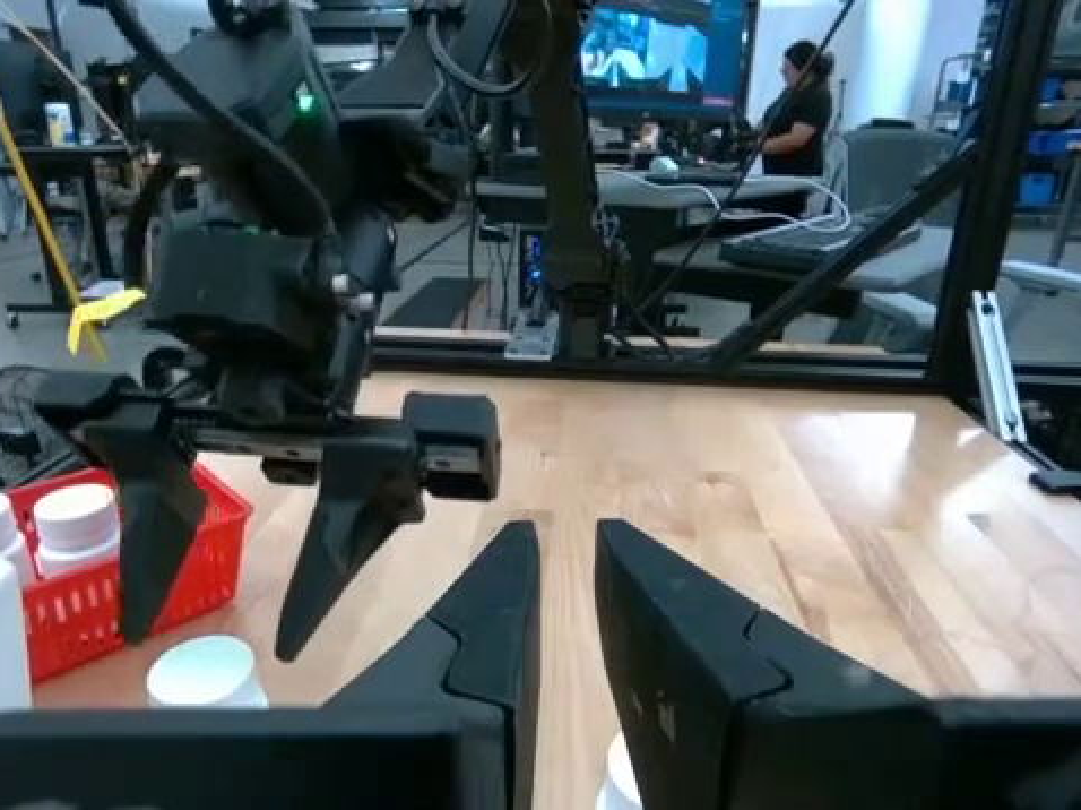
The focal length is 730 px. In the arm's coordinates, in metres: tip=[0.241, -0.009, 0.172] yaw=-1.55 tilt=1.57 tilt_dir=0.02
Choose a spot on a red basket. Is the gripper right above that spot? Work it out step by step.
Red basket: pixel (71, 602)
Going straight down, the gripper lands: below the image
Gap right in the image ≈ -0.209 m
Gap up in the image ≈ 0.197 m
Image right, in the arm's axes = (cos(yaw), sin(yaw)) = (cos(-1.55), sin(-1.55)) = (0.021, -1.000)
Image up, in the arm's axes = (-sin(yaw), cos(yaw)) = (1.000, 0.021)
Move = gap right * image right + gap up * image up = -0.209 * (0.021, -1.000) + 0.197 * (1.000, 0.021) = (0.193, 0.213) m
Target = tip + move = (0.241, -0.009) + (0.193, 0.213) = (0.434, 0.204) m
Length of the move = sqrt(0.193^2 + 0.213^2) = 0.287 m
Lined up (within 0.02 m)? 0.287 >= 0.02, so no
